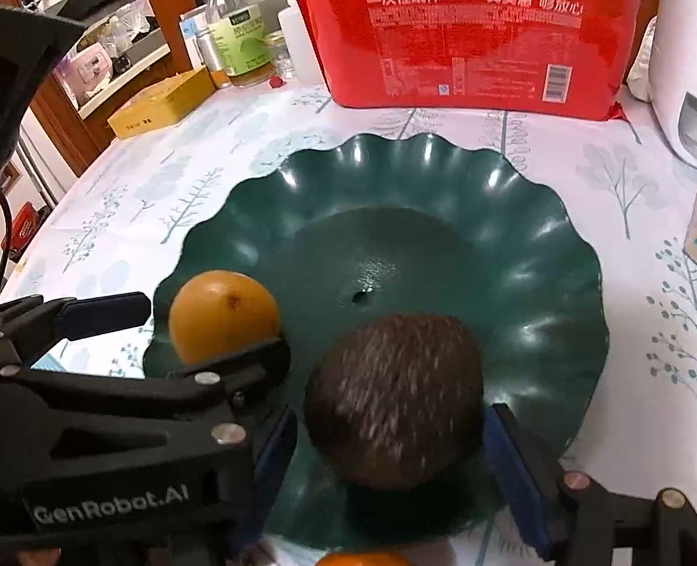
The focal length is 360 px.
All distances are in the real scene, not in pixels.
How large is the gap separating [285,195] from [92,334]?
150 mm

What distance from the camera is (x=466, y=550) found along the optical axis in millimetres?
109

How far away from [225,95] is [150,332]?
389 mm

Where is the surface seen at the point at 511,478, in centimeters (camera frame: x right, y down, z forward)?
(4.2, 5.1, 7.6)

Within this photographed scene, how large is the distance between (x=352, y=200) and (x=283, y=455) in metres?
0.17

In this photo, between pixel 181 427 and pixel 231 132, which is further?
pixel 231 132

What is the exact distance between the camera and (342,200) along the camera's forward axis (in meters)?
0.23

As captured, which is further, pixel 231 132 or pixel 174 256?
pixel 231 132

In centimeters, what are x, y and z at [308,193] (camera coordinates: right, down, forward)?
(-2.8, -6.1, 23.7)

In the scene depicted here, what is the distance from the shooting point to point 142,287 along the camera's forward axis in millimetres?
246

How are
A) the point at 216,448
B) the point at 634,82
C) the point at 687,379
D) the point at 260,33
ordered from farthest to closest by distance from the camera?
the point at 260,33
the point at 634,82
the point at 687,379
the point at 216,448

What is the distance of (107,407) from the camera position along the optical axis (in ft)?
0.23

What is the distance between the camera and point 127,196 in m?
0.35

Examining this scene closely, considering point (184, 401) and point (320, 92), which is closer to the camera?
point (184, 401)

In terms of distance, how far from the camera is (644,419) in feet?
0.38

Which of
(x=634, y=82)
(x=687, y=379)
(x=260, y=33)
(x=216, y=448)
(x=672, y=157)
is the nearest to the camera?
(x=216, y=448)

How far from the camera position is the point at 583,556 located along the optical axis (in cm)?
4.1

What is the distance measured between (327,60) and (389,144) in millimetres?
131

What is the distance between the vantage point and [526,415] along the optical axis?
0.404 feet

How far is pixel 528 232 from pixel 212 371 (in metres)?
0.17

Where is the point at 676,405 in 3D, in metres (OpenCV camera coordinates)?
(0.162, 0.057, 0.113)

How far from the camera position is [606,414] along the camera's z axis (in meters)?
0.12

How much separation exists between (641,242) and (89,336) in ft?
1.04
